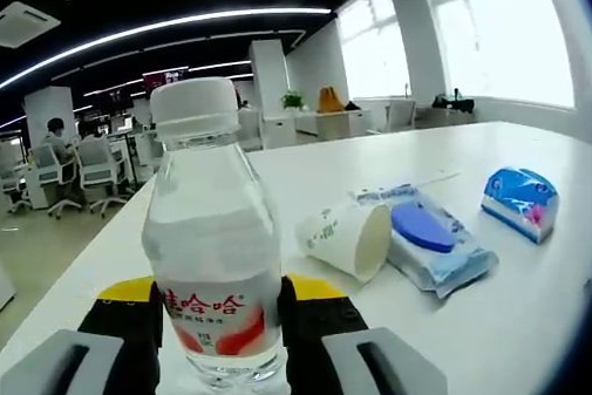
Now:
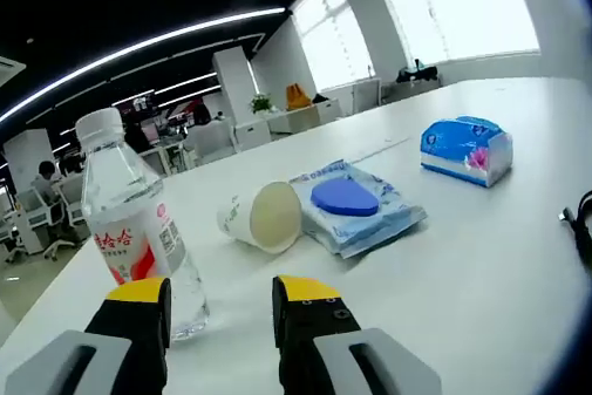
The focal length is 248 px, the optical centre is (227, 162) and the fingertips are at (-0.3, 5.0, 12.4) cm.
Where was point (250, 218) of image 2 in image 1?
[357, 244]
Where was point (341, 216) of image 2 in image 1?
[426, 250]
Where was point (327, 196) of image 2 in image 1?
[409, 224]
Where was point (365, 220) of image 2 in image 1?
[447, 258]
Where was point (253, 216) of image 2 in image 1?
[361, 241]
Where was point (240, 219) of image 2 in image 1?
[338, 241]
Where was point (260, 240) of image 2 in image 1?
[357, 268]
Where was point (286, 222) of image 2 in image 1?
[379, 249]
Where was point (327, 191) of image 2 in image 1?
[408, 219]
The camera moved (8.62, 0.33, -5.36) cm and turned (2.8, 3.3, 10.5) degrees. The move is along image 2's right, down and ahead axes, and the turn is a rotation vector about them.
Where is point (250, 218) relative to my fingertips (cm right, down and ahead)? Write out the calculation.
Same point in image 1: (357, 244)
Lens distortion: too large to triangulate
Depth by eye ≈ 23.5 cm
Right of the camera = (x − centre x) × depth ÷ focal length = (250 − 227) × 23.5 ÷ 248 = 2.2 cm
Down from the camera = (y − centre y) × depth ÷ focal length = (218 − 162) × 23.5 ÷ 248 = 5.3 cm
From the fingertips = (right, down, depth) − fingertips = (2.2, 5.3, 23.5) − (-0.3, 5.0, 12.4) = (2.5, 0.3, 11.1) cm
Is that point where the fingertips would close? no
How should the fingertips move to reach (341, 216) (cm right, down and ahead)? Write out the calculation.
Same point in image 1: (426, 250)
Lens distortion: too large to triangulate
Depth by eye ≈ 25.0 cm
Right of the camera ≈ 12.7 cm
Down from the camera ≈ 5.9 cm
From the fingertips = (right, down, depth) − fingertips = (12.7, 5.9, 25.0) − (-0.3, 5.0, 12.4) = (13.0, 0.9, 12.6) cm
Is that point where the fingertips would close? no
